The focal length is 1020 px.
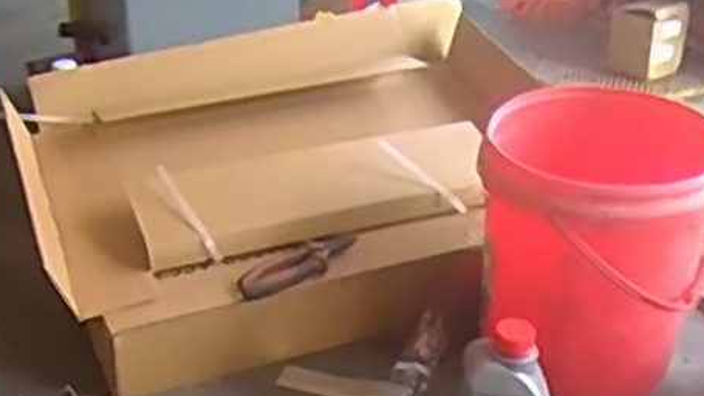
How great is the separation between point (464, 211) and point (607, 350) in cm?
30.7

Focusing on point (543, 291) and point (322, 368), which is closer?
point (543, 291)

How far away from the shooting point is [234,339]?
1.224 metres

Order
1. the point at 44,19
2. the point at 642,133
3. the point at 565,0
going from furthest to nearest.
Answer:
the point at 565,0 → the point at 44,19 → the point at 642,133

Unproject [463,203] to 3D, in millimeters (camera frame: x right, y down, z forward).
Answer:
(152, 8, 1401)

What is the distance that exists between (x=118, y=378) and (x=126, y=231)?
17.5 cm

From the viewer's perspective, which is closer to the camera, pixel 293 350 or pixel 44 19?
pixel 293 350

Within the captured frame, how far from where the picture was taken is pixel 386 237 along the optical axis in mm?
1321

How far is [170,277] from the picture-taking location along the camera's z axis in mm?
1208

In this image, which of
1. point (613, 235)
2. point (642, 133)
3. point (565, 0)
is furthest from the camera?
point (565, 0)

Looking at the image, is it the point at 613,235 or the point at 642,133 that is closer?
the point at 613,235

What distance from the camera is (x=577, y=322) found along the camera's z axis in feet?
3.713

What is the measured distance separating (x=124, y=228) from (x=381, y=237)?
1.082 ft

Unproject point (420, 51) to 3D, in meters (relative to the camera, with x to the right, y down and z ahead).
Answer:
(0.109, -0.235, 1.655)

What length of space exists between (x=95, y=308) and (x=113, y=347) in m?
0.051

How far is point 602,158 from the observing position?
1.237 metres

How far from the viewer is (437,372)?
130.6cm

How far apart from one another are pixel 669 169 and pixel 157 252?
609mm

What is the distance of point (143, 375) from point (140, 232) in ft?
0.559

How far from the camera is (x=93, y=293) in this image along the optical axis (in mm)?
1155

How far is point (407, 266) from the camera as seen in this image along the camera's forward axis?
1.308 meters

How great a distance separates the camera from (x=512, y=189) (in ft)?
3.733

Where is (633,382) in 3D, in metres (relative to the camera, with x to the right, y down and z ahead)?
(0.339, 0.223, 1.239)
